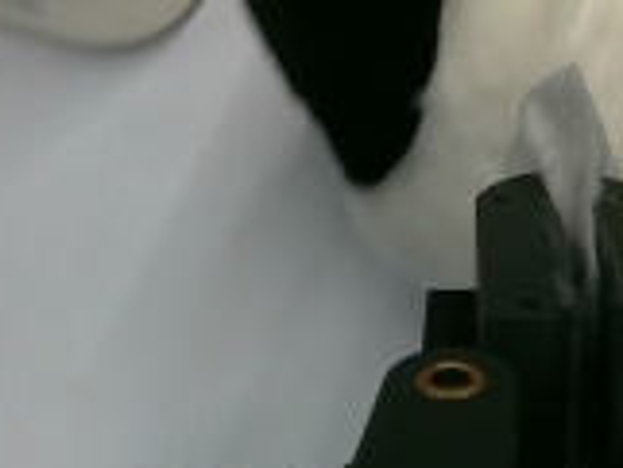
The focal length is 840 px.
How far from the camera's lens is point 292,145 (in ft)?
0.959

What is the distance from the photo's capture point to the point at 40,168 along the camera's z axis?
0.307 m

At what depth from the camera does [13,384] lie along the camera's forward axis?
0.905 feet

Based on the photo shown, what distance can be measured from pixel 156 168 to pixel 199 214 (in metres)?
0.024

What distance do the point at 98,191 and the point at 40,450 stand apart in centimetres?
8.4

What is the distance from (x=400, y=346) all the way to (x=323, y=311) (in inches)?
1.06

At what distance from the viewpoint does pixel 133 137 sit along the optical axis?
1.002 feet

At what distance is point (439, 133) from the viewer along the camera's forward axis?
18.8cm

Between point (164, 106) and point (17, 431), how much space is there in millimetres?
114

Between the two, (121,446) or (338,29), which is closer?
(338,29)

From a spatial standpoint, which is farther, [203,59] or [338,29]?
[203,59]

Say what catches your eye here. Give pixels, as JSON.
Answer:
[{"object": "thin whitish sheet", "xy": [563, 137]}]

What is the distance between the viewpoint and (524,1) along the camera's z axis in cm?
17.0

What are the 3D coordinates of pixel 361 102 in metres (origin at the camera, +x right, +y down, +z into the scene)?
(0.012, -0.030, 0.189)

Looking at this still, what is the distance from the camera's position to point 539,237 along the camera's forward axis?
0.089 m

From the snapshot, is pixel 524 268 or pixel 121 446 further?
pixel 121 446

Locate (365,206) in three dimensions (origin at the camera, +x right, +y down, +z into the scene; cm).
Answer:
(1.5, -0.7, 21.6)

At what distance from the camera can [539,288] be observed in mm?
80
